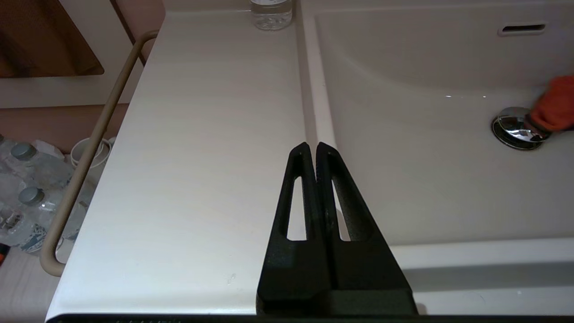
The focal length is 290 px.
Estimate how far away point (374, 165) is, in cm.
37.3
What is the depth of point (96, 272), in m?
0.26
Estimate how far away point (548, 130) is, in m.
0.40
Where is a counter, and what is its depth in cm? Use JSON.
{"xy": [202, 157], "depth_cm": 34.0}
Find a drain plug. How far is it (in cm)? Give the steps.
Pixel: (515, 128)
Opposite edges: (501, 111), (534, 148)
Size in the image = √((534 − 501)² + (148 − 111)²) = 50 px
Actual size ≈ 6.8 cm
Depth = focal length × actual size ÷ size in the image = 290 × 6.8 ÷ 50 = 39.4 cm
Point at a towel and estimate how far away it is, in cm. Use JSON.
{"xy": [556, 108], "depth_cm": 38.9}
